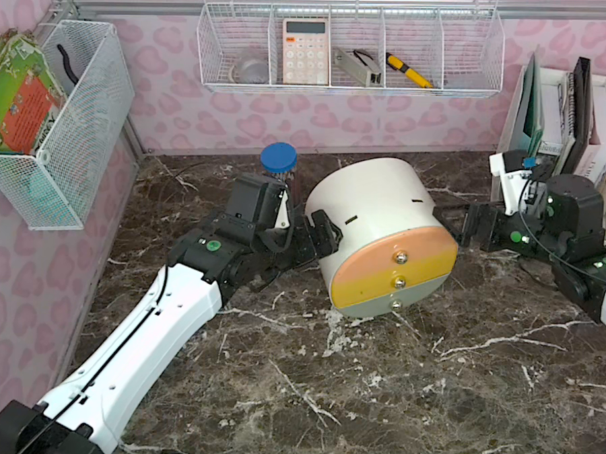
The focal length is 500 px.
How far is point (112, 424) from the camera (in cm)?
42.6
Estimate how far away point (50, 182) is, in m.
0.735
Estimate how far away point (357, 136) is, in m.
1.247
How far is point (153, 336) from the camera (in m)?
0.470
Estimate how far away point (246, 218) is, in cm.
59.9
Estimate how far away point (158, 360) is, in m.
0.477
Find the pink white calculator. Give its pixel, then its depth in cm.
(304, 41), 96.6 cm
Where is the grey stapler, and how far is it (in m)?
(355, 63), 1.022 m
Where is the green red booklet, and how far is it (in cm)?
(17, 99), 74.5 cm
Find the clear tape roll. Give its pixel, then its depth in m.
(256, 71), 0.998 m
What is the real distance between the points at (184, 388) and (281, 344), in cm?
17.9
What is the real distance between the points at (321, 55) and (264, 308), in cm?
49.8
